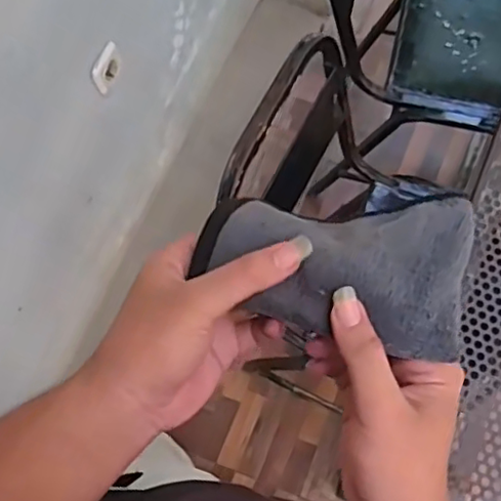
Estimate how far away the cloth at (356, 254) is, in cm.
35.5
